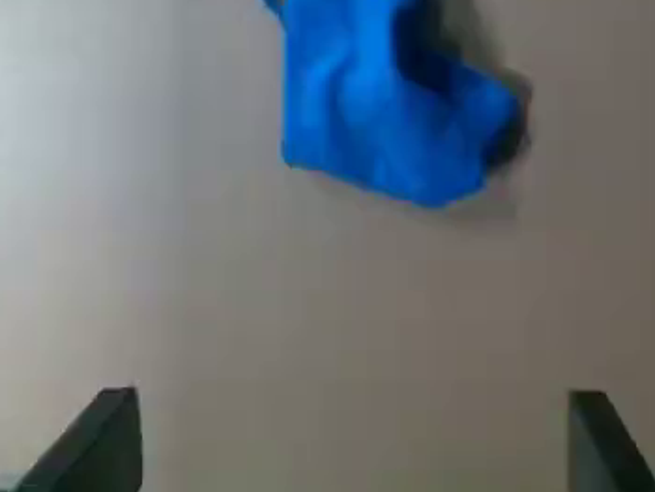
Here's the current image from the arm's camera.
### how far forward along the gripper's axis is the blue cloth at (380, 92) relative to the finger tips
In cm, please. No need to be exact.
Approximately 23 cm.

### Estimate the vertical offset, in the end effector's frame, from the end-effector axis to the blue cloth. In cm, please. No need to be exact.
Jog 5 cm up.

